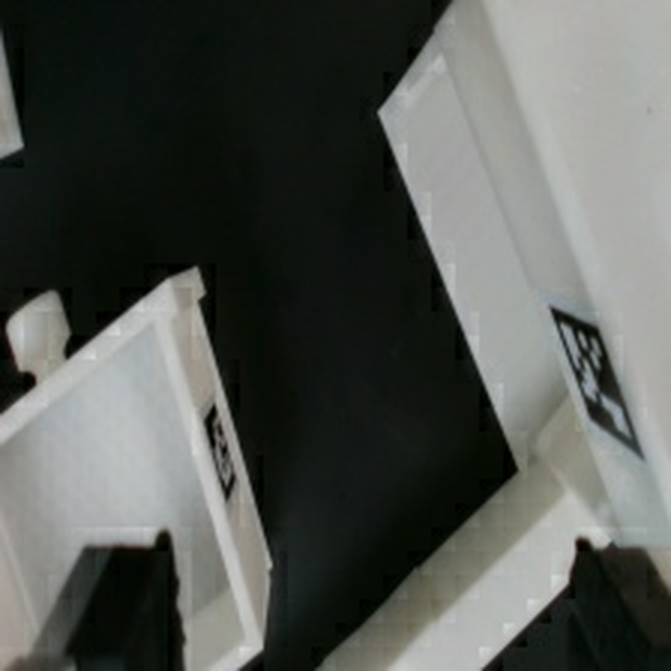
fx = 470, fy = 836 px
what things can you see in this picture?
there's an open white drawer or box with a knob-like piece, a larger white structure, two black and white square markers, a dark surface and two dark gripper fingers.
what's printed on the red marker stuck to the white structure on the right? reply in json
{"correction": "the marker on the right isn't red, it's black and white", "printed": "a blocky square pattern"}
What's the camera depth reading for the small knob located at (37, 331)? A rough figure will do.
18 cm.
Is the separation between point (76, 130) and the camera under 8 cm? (Y/N)
N.
What's the distance to point (73, 423) from the camera position? A rough figure will do.
21 cm.
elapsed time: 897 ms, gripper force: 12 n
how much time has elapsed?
the elapsed time is 897 ms.
So how far is point (480, 259) from the small knob located at (37, 331)? A rough figure will do.
18 cm.
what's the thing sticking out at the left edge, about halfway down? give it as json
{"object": "small white knob-like piece"}
